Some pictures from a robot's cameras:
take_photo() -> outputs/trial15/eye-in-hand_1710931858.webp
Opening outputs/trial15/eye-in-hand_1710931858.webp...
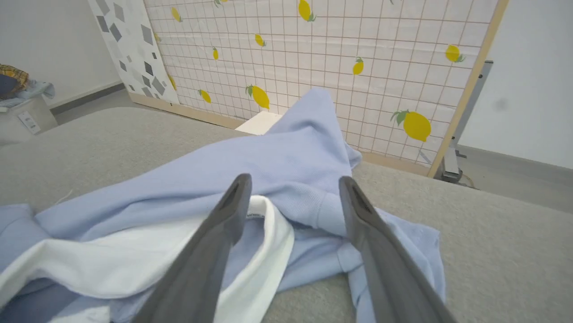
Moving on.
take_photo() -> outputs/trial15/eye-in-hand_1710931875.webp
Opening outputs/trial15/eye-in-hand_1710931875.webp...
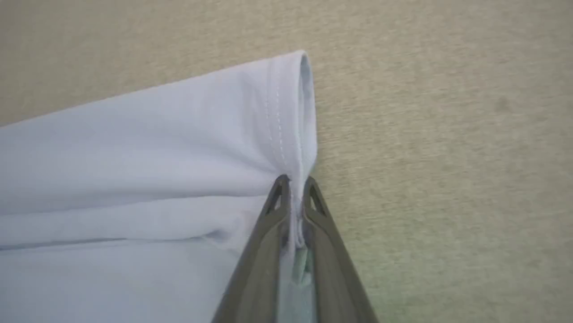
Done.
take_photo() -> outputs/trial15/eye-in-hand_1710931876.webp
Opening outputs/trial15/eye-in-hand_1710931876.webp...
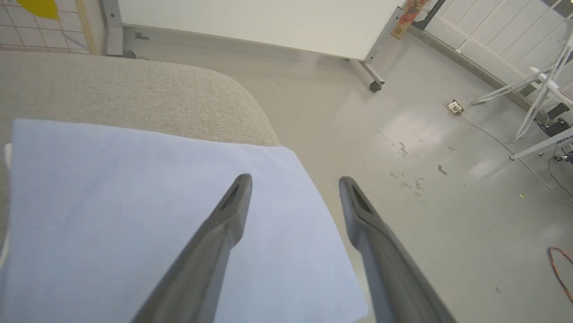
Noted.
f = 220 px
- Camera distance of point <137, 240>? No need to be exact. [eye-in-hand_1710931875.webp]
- about 0.13 m
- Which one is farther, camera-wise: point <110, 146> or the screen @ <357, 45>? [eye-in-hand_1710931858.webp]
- the screen @ <357, 45>
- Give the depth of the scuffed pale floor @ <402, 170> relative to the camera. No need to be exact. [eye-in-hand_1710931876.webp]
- about 0.81 m
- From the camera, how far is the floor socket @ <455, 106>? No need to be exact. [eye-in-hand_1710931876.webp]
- about 1.30 m
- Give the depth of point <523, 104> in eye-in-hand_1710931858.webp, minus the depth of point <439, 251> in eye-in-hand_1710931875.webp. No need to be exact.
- 0.50 m
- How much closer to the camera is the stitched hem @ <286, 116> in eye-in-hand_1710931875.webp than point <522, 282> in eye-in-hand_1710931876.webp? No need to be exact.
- 0.57 m
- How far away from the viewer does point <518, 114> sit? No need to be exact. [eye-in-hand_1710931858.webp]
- about 0.61 m
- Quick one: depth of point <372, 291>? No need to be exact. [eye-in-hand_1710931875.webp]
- about 0.10 m
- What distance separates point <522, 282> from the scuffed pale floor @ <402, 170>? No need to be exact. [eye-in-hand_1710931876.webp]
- about 0.52 m
